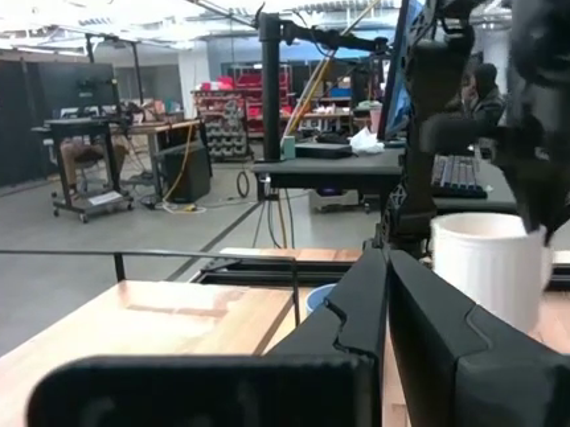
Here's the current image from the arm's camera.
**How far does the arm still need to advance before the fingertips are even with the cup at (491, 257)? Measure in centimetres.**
Close to 20.2 cm.

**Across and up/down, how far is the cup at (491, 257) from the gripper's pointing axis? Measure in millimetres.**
Shift 103 mm to the right and 106 mm down.

